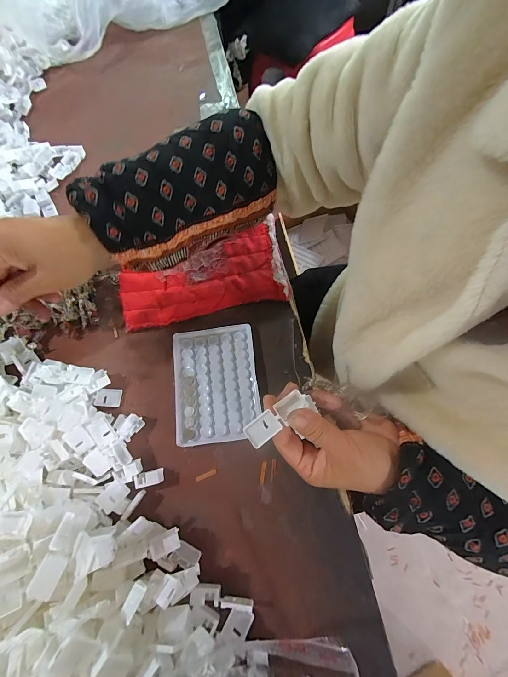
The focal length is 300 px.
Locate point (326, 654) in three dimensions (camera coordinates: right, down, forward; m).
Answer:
(0.049, 0.211, 0.198)

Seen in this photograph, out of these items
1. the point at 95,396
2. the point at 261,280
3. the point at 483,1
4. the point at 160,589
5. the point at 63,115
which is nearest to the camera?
the point at 483,1

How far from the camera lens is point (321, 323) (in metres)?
0.492

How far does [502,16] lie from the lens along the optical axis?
0.143 meters

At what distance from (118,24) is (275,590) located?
988 mm

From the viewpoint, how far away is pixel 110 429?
0.308 m

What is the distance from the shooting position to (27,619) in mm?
215

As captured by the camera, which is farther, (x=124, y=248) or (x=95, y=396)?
(x=95, y=396)

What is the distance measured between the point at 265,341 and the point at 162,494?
199mm

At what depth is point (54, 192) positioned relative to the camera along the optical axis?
475 mm

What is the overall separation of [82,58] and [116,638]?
0.882 metres

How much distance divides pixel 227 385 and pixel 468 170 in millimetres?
273

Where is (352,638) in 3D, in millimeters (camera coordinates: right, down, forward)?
(84, 258, 255)

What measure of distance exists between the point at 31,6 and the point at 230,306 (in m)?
0.748

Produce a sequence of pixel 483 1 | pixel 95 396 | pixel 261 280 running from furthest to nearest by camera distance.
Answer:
pixel 261 280 → pixel 95 396 → pixel 483 1

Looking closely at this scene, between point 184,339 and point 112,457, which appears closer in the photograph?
point 112,457

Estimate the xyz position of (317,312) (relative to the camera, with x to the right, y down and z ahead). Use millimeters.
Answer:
(107, -43, 498)

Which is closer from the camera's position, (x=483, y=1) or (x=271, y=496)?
(x=483, y=1)

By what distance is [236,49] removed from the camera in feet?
3.460

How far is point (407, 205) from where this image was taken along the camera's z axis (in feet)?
0.697

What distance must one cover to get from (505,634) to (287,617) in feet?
3.194

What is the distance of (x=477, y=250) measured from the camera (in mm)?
172

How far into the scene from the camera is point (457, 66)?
0.515ft
